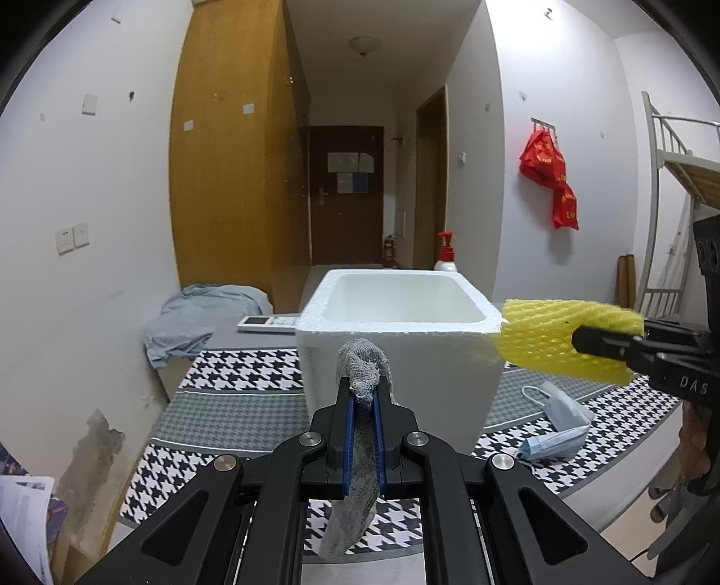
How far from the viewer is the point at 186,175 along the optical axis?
1157mm

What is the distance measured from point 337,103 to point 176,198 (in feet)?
10.085

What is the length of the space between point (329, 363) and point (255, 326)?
377mm

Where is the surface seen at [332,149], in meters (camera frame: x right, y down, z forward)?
(-0.411, -2.296, 3.377)

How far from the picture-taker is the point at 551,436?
0.759 ft

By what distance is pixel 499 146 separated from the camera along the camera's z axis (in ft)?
3.985

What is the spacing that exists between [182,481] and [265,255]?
4.389 ft

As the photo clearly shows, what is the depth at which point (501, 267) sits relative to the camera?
1.455 meters

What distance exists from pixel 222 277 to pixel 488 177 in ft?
5.488

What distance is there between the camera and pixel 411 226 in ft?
10.018

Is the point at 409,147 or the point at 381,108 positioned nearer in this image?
the point at 409,147

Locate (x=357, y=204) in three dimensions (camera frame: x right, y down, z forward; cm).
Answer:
(-6.6, -155.0, 373.9)

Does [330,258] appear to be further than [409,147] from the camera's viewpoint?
Yes

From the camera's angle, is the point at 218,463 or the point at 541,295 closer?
the point at 218,463

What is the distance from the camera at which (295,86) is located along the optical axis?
1807 mm

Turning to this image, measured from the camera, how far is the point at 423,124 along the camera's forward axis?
2358 mm

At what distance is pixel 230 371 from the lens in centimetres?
41.8

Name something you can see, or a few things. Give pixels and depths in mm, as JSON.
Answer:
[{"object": "white foam box", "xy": [401, 347], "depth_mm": 204}, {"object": "pump bottle", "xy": [446, 257], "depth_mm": 470}]
